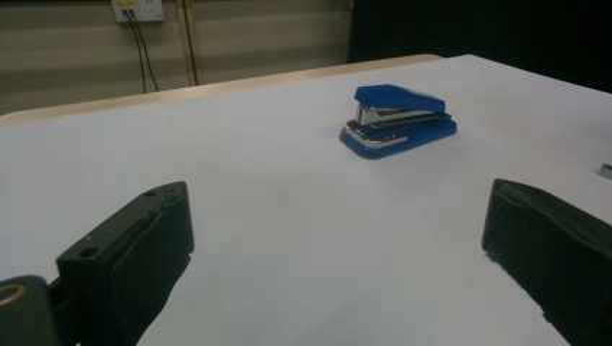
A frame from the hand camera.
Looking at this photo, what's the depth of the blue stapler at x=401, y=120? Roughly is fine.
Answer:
Approximately 13 in.
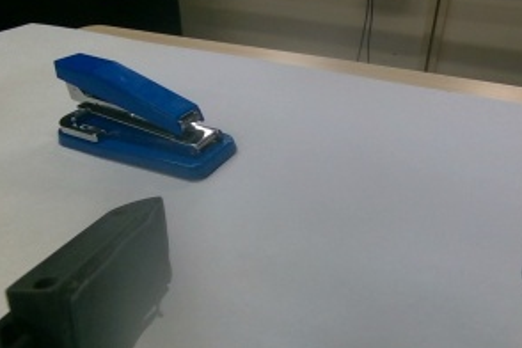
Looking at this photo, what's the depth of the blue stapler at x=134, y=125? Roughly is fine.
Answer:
Approximately 10 in.
